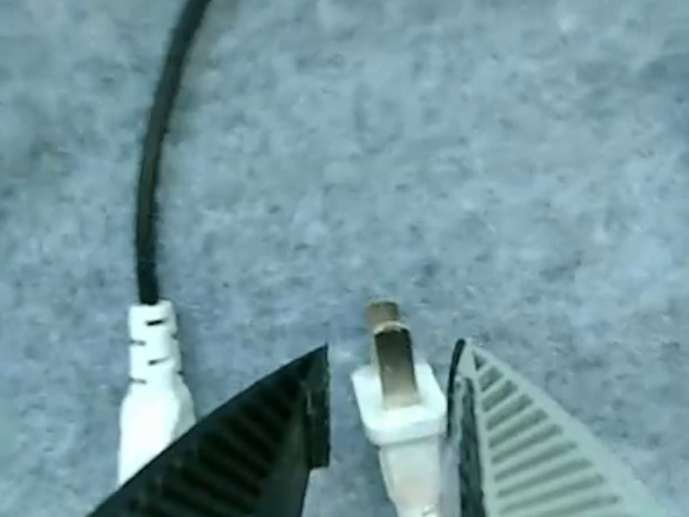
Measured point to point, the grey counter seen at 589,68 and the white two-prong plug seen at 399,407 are 6.5 cm apart.
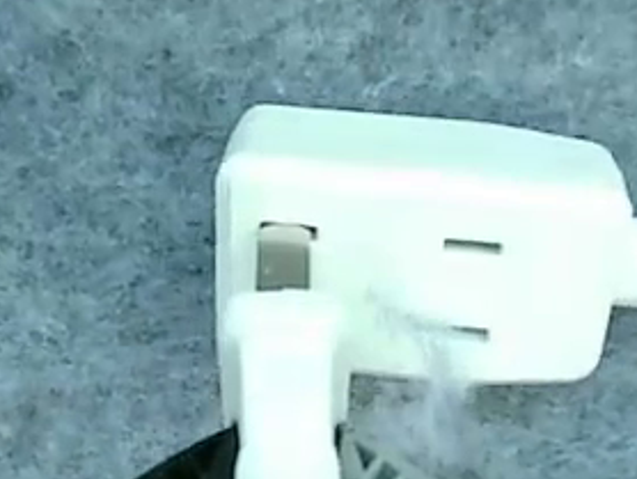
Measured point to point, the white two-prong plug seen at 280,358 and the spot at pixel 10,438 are 7.2 cm apart.
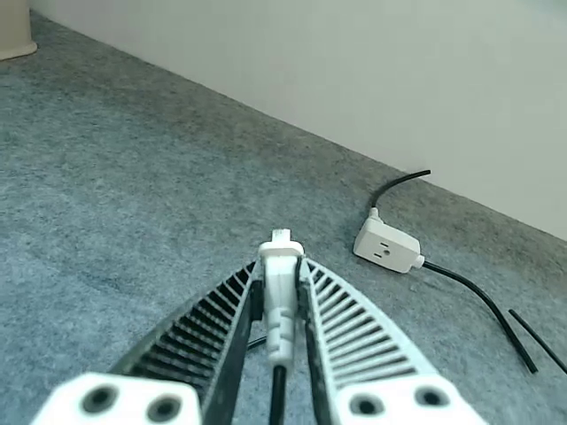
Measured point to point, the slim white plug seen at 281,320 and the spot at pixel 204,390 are 4.4 cm apart.
